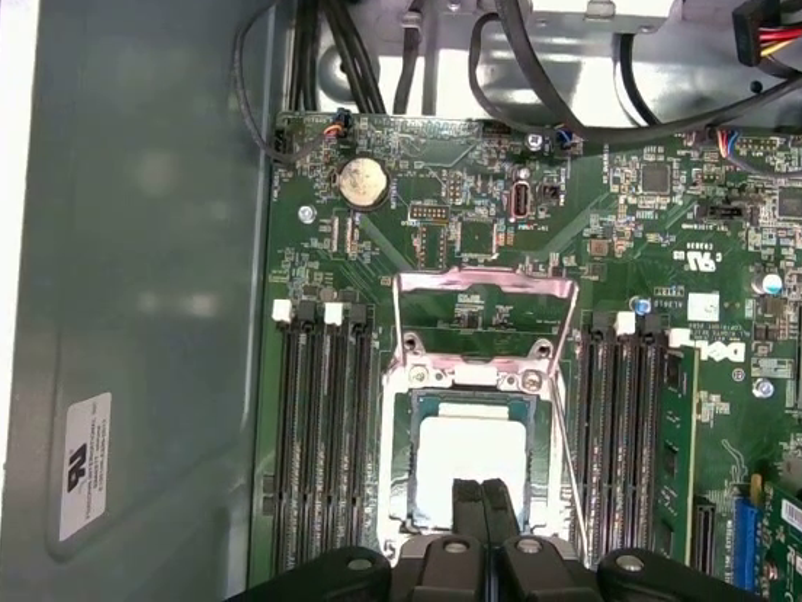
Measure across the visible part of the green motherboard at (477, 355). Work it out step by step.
Physical span: about 22.6 cm
Edge pixels: (262, 348), (800, 366)
Span in the image = sqrt((800 - 262)^2 + (366 - 348)^2) = 538 px
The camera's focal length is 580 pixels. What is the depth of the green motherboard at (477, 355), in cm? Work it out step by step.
Depth = focal length * physical span / span in the image = 580 * 22.6 / 538 = 24.4 cm
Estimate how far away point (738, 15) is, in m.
0.204
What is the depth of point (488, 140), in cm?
24.3
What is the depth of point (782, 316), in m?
0.239
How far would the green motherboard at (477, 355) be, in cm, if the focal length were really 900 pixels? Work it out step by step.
Depth = focal length * physical span / span in the image = 900 * 22.6 / 538 = 37.8 cm
